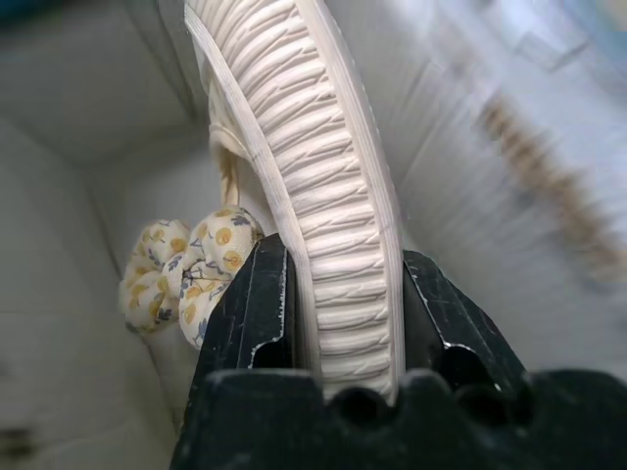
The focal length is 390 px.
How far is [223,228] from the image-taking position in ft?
0.404

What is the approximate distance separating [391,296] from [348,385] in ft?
0.067

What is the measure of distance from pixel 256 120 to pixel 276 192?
0.051 ft

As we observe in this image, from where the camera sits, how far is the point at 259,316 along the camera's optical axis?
6.4cm

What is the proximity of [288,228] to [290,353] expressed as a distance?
0.024 m

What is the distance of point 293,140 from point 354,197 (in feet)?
0.053

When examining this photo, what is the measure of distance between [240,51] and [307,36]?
0.047ft

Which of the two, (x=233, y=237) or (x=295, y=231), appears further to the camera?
(x=233, y=237)

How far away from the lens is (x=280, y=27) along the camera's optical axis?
7.8 centimetres

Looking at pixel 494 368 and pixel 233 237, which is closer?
pixel 494 368

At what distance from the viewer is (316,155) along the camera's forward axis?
2.90 inches

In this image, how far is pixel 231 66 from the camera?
0.267ft

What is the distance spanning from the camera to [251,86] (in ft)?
0.260

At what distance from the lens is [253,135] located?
8.0 cm

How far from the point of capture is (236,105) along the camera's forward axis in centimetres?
8.2

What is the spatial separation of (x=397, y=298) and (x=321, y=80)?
45mm

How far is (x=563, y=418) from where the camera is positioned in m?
0.058

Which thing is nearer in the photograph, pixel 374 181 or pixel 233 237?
pixel 374 181

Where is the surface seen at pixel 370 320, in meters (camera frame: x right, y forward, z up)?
(0.012, 0.072, -0.016)

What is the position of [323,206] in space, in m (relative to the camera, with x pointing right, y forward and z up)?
(0.003, 0.073, 0.005)

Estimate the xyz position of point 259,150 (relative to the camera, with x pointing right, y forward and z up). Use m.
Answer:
(-0.010, 0.079, 0.017)
